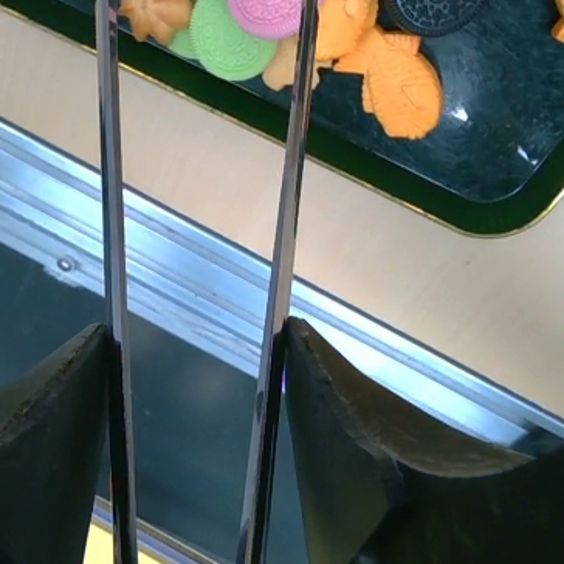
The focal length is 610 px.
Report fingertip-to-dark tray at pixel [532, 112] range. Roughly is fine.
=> I'd put it at 9 inches.
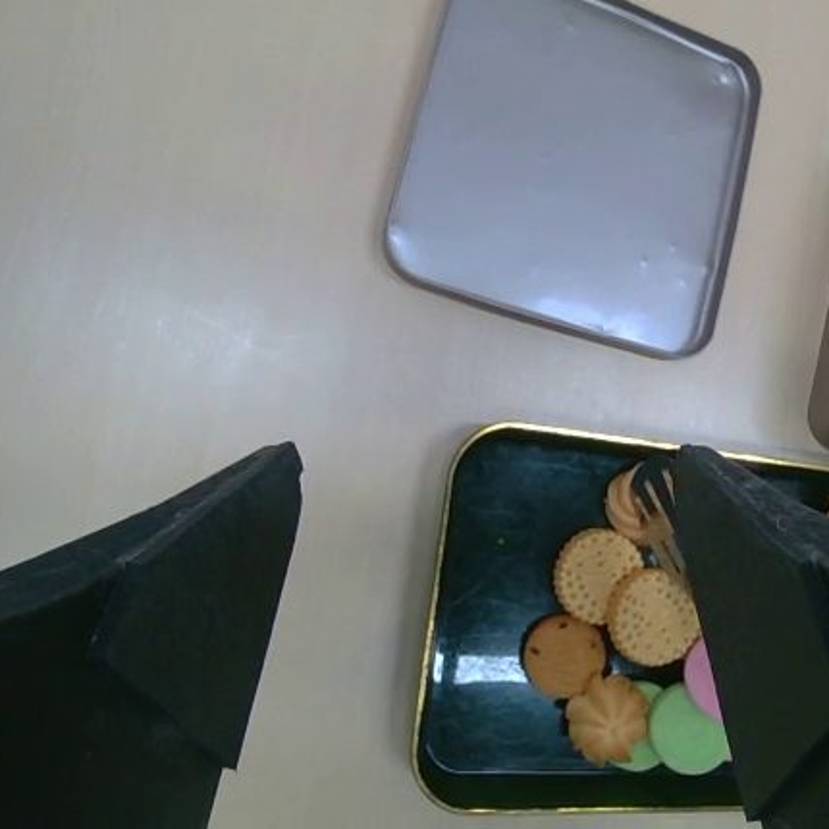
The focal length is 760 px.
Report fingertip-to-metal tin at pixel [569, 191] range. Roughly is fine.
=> I'd put it at 11 inches.
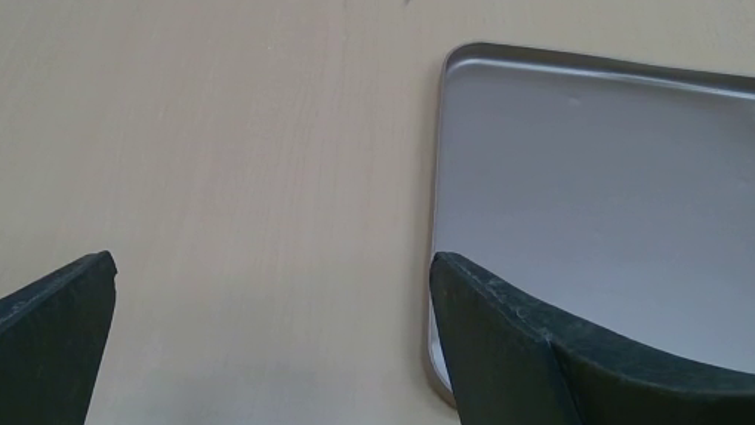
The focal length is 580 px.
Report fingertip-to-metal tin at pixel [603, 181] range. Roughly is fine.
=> I'd put it at 7 inches.
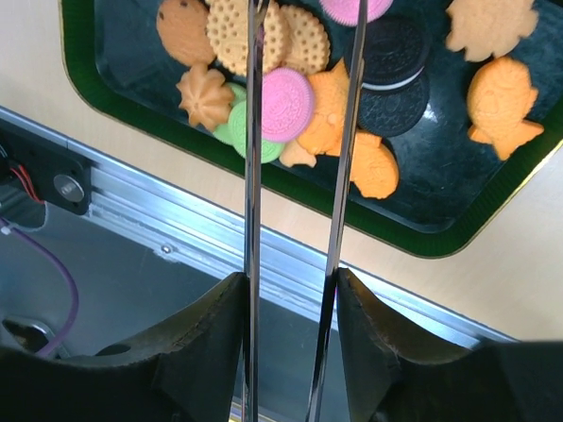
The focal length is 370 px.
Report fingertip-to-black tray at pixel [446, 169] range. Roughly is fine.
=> I'd put it at 7 inches.
